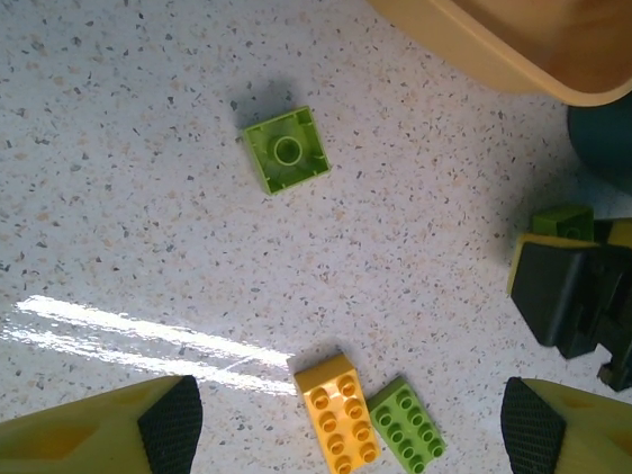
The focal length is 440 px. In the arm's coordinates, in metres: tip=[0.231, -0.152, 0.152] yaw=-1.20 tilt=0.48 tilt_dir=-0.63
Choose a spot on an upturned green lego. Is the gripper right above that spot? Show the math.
Upturned green lego: at (287, 149)
Where the gripper would land: (239, 250)
Offset right in the image: about 0.020 m
Offset up in the image: about 0.050 m
Image right, in the arm's axes = (cos(yaw), sin(yaw)) = (cos(-1.20), sin(-1.20)) = (0.362, -0.932)
Image up, in the arm's axes = (-sin(yaw), cos(yaw)) = (0.932, 0.362)
Move = offset right * image right + offset up * image up = 0.020 * (0.362, -0.932) + 0.050 * (0.932, 0.362) = (0.054, -0.001) m
New position = tip + move = (0.231, -0.152) + (0.054, -0.001) = (0.285, -0.153) m
Distance to move = sqrt(0.054^2 + (-0.001)^2) = 0.054 m
Lined up (within 0.02 m)? 0.054 >= 0.02, so no
